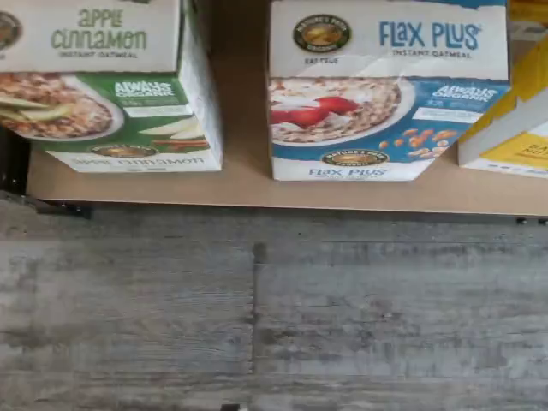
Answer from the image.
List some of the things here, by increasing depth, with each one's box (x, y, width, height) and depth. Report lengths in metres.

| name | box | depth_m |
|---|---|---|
| blue oatmeal box | [269, 0, 240, 181] | 0.276 |
| green oatmeal box | [0, 0, 223, 173] | 0.320 |
| yellow cardboard box | [459, 1, 89, 177] | 0.361 |

